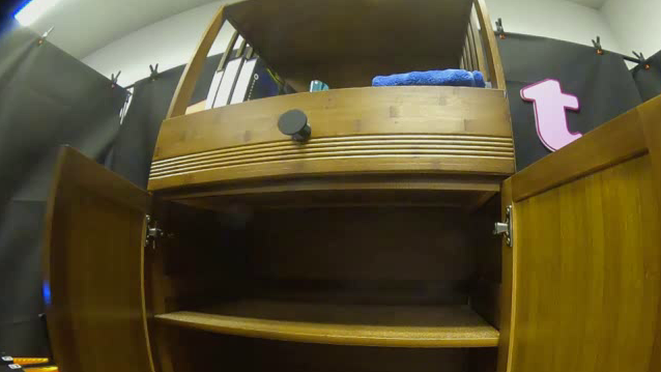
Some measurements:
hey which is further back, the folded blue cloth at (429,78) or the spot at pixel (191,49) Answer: the spot at pixel (191,49)
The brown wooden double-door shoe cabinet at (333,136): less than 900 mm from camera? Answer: yes
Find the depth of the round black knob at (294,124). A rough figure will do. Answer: about 440 mm
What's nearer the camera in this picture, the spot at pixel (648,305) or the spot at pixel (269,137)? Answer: the spot at pixel (648,305)
